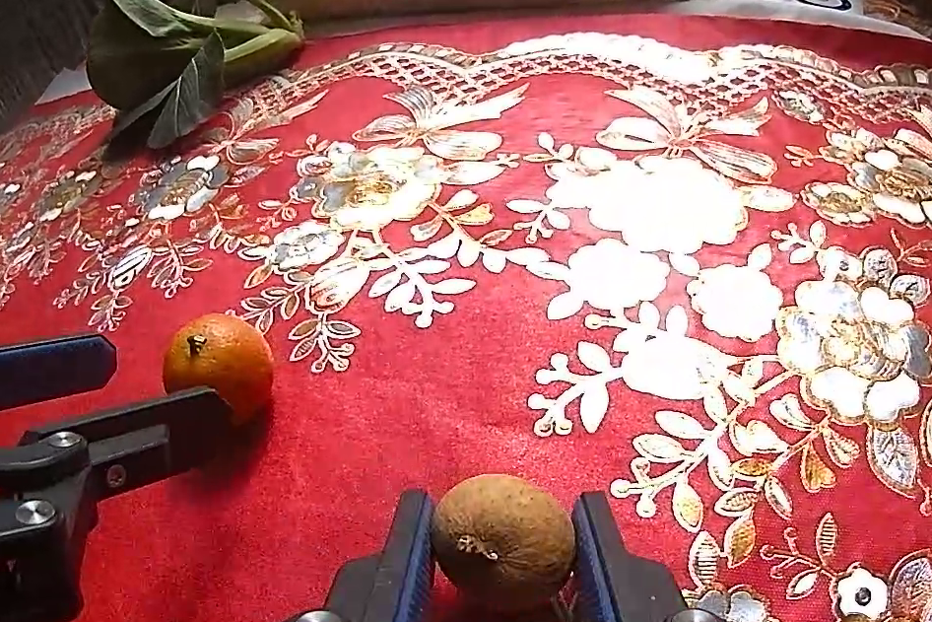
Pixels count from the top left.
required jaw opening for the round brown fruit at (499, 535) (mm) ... 28
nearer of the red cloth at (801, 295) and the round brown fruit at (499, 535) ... round brown fruit
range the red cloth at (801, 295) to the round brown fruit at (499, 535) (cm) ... 12
